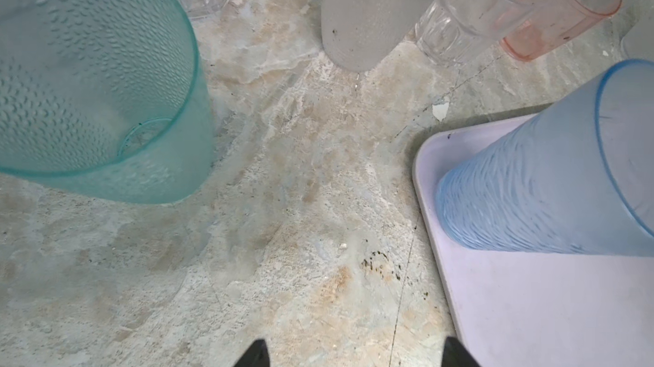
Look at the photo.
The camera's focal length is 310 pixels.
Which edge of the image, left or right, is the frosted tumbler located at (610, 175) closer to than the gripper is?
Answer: right
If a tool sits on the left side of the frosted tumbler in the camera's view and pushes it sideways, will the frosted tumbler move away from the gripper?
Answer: yes
